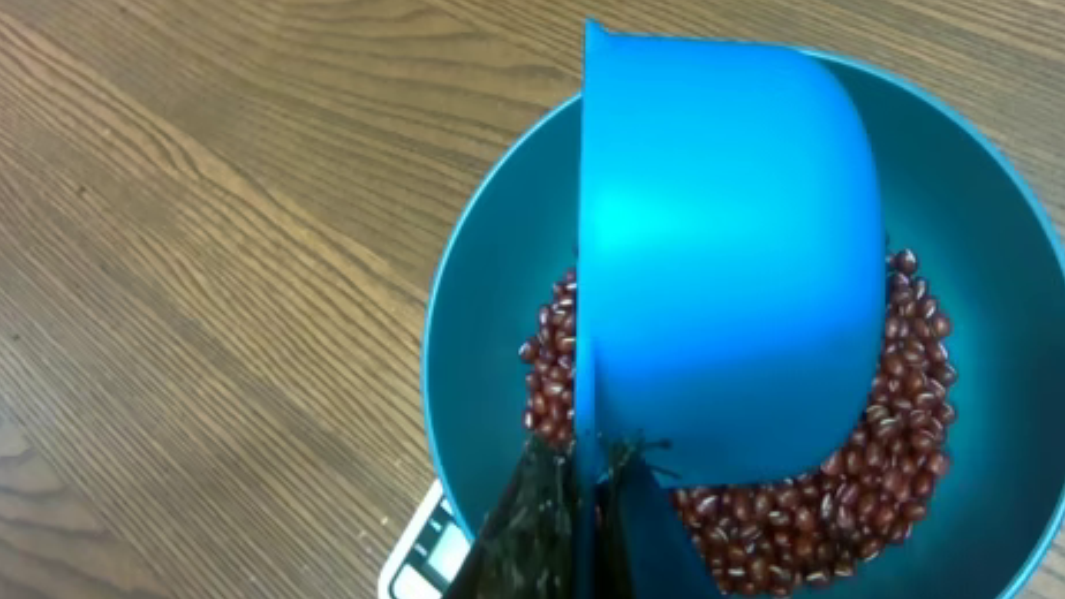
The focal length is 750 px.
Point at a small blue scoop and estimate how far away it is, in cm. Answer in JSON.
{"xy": [729, 206], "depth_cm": 10.6}
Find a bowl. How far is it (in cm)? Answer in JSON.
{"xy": [960, 203], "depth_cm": 20.9}
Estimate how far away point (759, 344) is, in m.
0.11
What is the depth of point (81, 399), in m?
0.35
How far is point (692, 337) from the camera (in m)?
0.10
